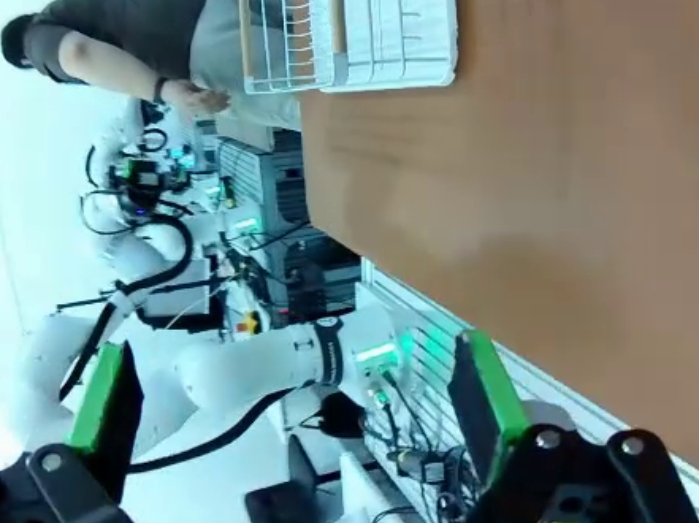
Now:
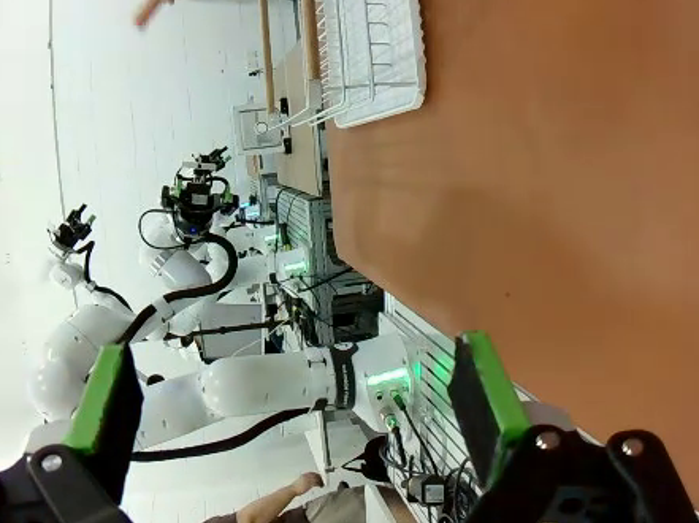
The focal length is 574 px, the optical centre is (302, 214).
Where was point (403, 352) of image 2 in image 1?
[389, 326]
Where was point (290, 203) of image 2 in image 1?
[236, 157]
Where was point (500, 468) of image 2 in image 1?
on the gripper
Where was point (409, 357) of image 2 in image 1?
[397, 331]
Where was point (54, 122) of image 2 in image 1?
out of view
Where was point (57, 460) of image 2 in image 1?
on the gripper
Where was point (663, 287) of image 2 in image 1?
out of view
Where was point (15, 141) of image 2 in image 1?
out of view
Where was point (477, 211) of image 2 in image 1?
[523, 201]
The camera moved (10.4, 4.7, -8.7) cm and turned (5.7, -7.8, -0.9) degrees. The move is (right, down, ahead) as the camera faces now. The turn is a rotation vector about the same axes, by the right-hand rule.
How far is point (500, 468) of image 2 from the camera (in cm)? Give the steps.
In image 1: it moves with the camera, so can't triangulate
Estimated depth ≈ 10.9 cm
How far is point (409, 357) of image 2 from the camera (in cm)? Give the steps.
In image 1: (397, 331)
Lens distortion: small
With the camera's turn undone = (397, 331) rotated by (-5.7, 7.8, 0.9) degrees = (481, 399)
Shift in x = 481 − 409 = 72 px
Pixels from centre = 481 − 302 = 179 px
Depth = (focal length × move right − pixels from centre × move ahead) ÷ shift = (574 × 10.4 − 179 × (-8.7)) ÷ 72 = (5969.6 − (-1557.3)) ÷ 72 = 7526.9 ÷ 72 = 104.5 cm
